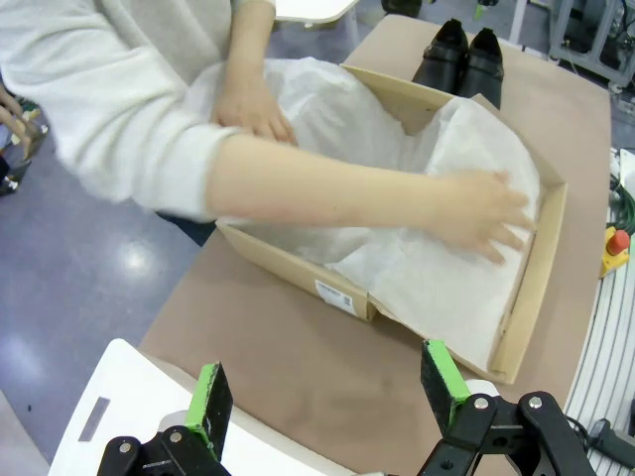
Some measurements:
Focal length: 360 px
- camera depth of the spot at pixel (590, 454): 387 mm.
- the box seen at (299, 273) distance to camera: 420 mm.
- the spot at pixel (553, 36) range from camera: 1742 mm.
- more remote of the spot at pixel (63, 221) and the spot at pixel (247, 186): The spot at pixel (63, 221).
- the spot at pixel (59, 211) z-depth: 1834 mm.
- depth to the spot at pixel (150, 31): 367 mm.
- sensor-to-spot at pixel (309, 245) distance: 522 mm.
